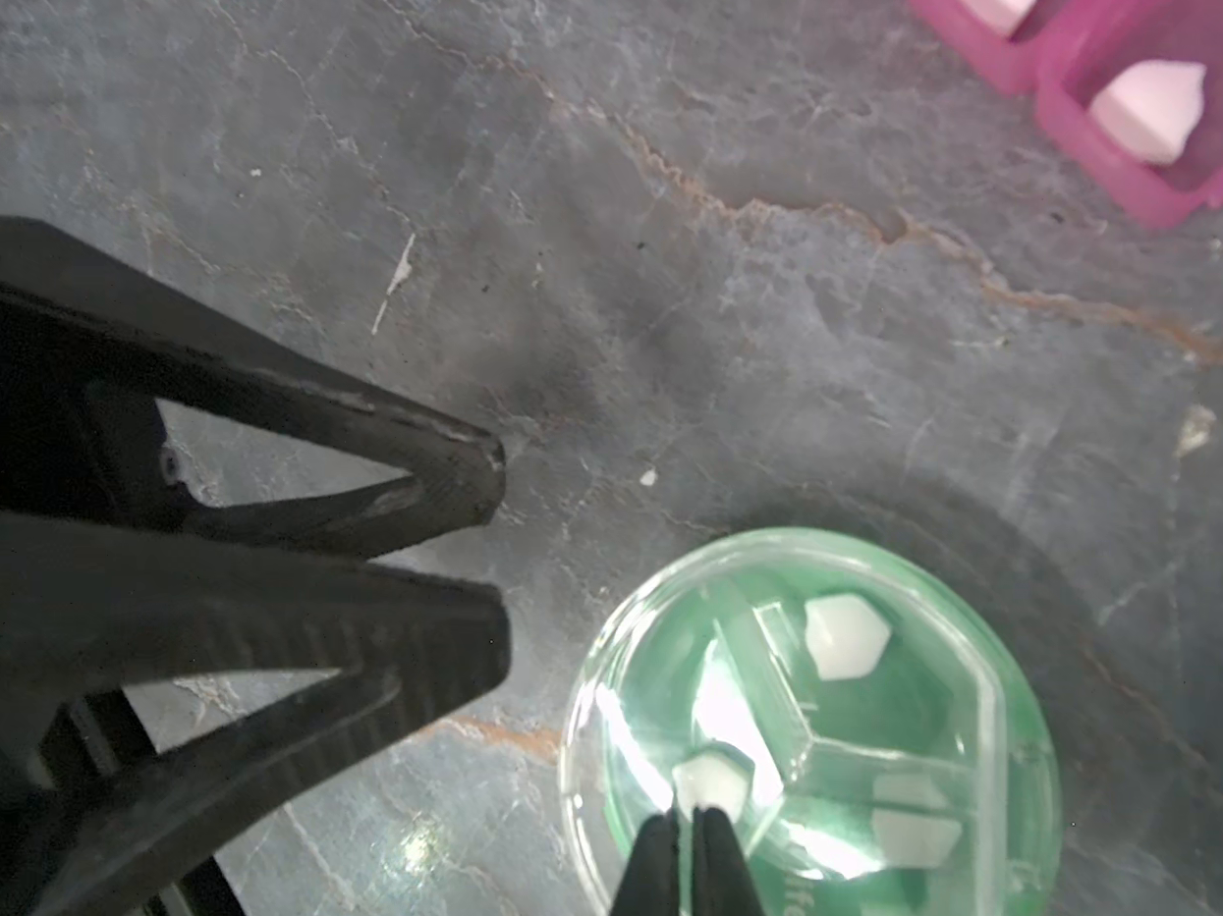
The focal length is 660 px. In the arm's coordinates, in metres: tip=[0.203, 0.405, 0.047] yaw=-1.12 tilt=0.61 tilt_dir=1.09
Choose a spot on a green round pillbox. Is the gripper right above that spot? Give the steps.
Green round pillbox: at (871, 697)
Where the gripper would land: (726, 792)
Offset right in the picture ≈ 0.024 m
Offset up in the picture ≈ 0.017 m
Picture right, in the arm's axes = (cos(yaw), sin(yaw)) = (cos(-1.12), sin(-1.12)) = (0.436, -0.900)
Picture up, in the arm's axes = (-sin(yaw), cos(yaw)) = (0.900, 0.436)
Move = offset right × picture right + offset up × picture up = 0.024 × (0.436, -0.900) + 0.017 × (0.900, 0.436) = (0.026, -0.014) m
Goal = tip + move = (0.203, 0.405) + (0.026, -0.014) = (0.229, 0.391) m
Distance to move = √(0.026² + (-0.014)²) = 0.030 m
Lined up (within 0.02 m)? 0.030 ≥ 0.02, so no
